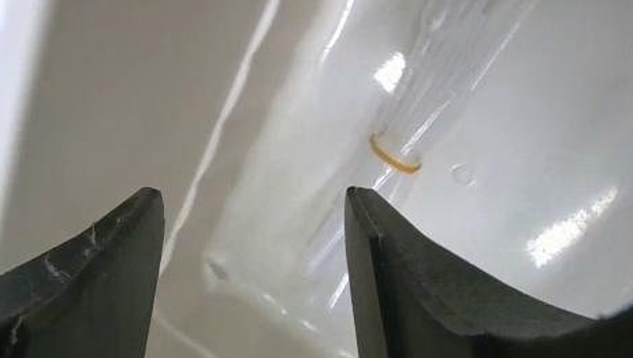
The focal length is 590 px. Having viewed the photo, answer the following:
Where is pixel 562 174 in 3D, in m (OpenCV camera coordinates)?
(0.093, -0.002, 0.230)

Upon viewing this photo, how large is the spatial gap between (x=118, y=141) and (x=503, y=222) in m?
0.16

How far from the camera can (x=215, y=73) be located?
19.5 centimetres

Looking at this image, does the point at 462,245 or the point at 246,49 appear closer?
the point at 246,49

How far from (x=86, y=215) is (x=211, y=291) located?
0.472 feet

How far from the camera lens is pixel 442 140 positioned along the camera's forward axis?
239 millimetres

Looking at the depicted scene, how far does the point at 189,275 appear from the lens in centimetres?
29.4

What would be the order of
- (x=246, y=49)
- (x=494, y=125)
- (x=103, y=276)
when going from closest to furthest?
(x=103, y=276) → (x=246, y=49) → (x=494, y=125)

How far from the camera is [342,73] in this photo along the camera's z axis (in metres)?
0.24

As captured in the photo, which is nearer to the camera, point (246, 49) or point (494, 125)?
point (246, 49)

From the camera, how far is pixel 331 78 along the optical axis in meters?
0.24

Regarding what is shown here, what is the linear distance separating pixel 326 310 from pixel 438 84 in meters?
0.13

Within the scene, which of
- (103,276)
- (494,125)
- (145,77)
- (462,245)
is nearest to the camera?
(103,276)

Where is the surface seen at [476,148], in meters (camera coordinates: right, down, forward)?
(0.063, -0.012, 0.236)

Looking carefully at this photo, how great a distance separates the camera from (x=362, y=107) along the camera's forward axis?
0.802ft

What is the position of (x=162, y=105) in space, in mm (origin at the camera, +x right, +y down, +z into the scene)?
(-46, -22, 174)

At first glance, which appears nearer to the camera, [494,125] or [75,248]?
[75,248]

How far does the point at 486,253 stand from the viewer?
0.833 ft

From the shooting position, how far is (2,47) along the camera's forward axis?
0.12 m

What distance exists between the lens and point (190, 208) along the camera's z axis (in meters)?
0.25

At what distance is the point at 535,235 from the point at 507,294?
0.557 feet

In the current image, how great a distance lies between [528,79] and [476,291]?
0.15m
